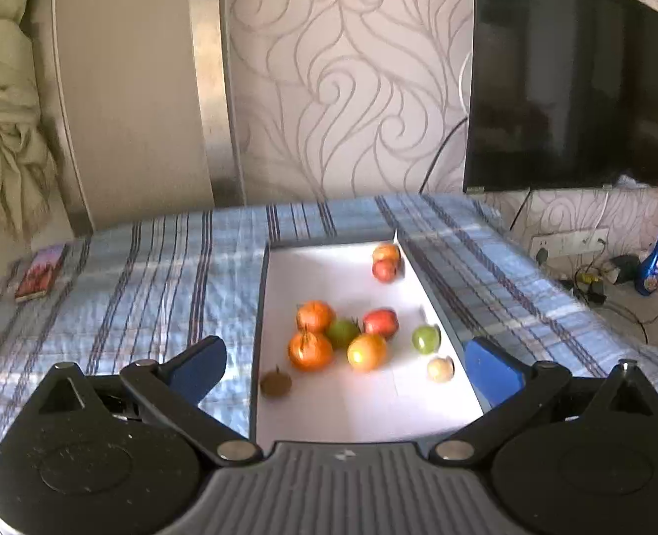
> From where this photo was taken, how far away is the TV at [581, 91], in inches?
24.2in, roughly.
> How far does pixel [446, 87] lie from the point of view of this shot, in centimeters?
Looks like 67.3cm.
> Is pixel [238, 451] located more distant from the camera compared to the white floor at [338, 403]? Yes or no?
no
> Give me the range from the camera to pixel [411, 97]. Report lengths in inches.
Its depth is about 26.7in.
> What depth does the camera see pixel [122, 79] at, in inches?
Looks like 20.9in.
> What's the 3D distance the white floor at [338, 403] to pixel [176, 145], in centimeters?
My estimate is 54.5cm.
